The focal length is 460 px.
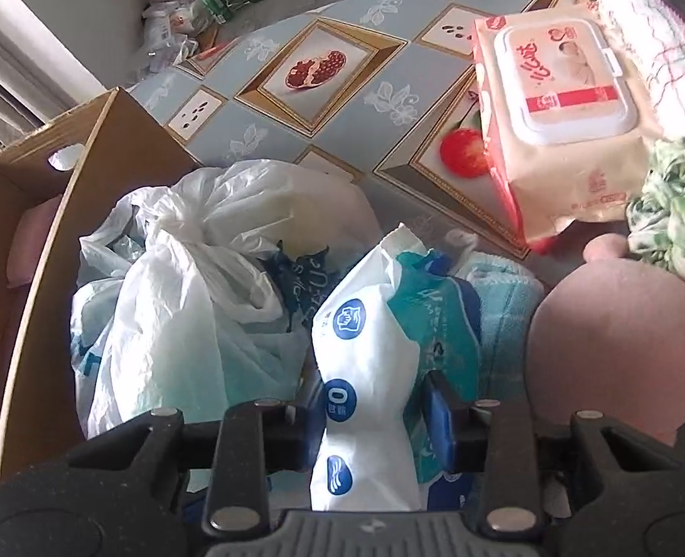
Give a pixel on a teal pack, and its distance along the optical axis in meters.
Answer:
(442, 321), 0.140 meters

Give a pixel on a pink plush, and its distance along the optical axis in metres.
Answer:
[625, 341], 0.170 metres

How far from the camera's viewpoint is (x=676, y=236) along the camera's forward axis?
18.1 cm

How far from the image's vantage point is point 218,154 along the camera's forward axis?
43.6 cm

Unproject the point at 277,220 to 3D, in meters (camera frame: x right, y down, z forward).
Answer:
(-0.037, -0.033, 0.267)

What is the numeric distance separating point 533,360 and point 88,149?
33.9 cm

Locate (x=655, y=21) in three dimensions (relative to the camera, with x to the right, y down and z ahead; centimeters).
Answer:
(19.8, -16.6, 22.0)

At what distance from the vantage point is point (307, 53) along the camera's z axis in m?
0.454

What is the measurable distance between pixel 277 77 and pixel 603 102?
0.328 metres

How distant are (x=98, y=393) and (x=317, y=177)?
0.611ft

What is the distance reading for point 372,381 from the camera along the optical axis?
5.08 inches

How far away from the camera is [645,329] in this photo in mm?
166

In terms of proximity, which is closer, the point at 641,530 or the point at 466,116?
the point at 641,530

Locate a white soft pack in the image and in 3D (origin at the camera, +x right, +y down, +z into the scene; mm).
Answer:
[360, 341], at (5, 18, 134)

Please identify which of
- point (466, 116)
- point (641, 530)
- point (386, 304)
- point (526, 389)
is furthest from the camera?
point (466, 116)

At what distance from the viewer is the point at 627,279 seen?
0.598ft

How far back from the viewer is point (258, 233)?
0.853 feet

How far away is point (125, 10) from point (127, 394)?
1.819 m

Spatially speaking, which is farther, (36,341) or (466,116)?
(466,116)

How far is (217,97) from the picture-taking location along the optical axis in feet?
1.579
